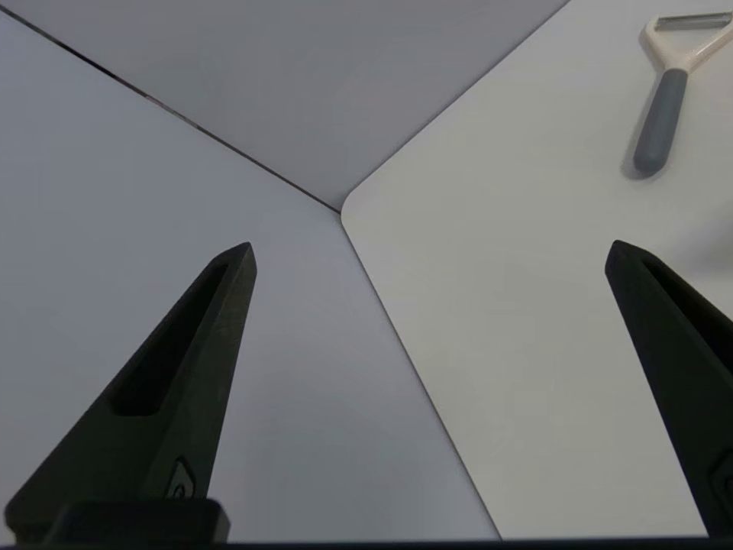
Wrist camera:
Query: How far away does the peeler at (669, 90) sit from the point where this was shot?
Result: The camera is 36.4 cm from the peeler at (669, 90).
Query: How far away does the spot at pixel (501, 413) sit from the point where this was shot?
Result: The camera is 38.9 cm from the spot at pixel (501, 413).
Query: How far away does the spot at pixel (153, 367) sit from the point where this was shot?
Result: The camera is 8.7 cm from the spot at pixel (153, 367).
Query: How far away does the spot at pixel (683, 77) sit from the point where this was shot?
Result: The camera is 36.5 cm from the spot at pixel (683, 77).
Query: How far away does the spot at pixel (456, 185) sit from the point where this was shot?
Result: The camera is 46.8 cm from the spot at pixel (456, 185).
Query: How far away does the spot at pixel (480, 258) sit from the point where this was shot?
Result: The camera is 43.3 cm from the spot at pixel (480, 258).
